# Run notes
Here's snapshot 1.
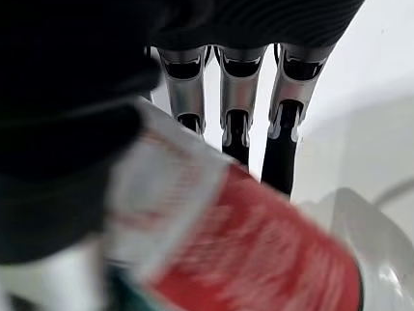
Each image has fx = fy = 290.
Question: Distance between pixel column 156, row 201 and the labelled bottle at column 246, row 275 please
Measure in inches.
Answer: 1 in.

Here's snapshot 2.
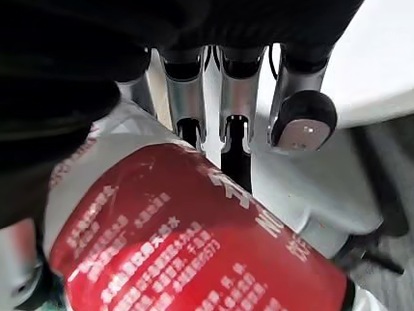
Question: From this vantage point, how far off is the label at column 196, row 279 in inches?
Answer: 3 in.

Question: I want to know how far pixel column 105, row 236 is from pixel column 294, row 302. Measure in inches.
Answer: 2 in.

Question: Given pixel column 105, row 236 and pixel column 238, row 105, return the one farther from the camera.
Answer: Pixel column 238, row 105.

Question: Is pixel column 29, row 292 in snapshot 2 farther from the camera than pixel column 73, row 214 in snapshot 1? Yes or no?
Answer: Yes.

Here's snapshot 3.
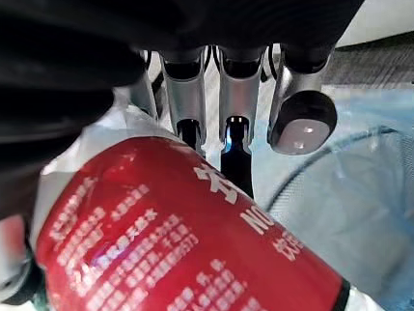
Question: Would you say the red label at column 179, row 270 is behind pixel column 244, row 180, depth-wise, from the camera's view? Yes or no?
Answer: No.

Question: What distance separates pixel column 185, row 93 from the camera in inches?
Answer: 5 in.

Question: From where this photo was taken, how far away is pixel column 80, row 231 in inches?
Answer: 3 in.

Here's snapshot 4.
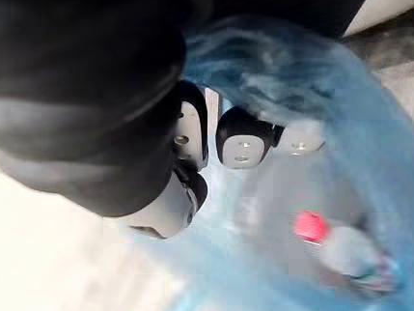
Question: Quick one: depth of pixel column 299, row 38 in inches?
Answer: 3 in.

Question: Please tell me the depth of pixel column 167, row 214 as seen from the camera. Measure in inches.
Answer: 4 in.

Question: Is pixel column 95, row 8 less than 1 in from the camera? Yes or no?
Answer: No.

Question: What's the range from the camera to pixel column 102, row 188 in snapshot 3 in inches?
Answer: 3 in.

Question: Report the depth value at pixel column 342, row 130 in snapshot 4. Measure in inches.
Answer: 4 in.

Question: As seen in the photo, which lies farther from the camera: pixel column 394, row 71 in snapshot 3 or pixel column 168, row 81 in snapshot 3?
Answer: Pixel column 394, row 71 in snapshot 3.

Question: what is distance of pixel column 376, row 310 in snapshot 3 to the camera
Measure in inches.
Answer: 3 in.

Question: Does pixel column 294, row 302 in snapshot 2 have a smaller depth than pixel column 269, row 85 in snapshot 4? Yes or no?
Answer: Yes.

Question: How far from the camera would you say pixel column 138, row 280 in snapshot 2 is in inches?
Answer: 3 in.

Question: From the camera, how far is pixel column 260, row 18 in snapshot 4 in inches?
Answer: 3 in.

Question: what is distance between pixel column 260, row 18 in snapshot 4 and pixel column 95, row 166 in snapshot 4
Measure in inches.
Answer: 2 in.

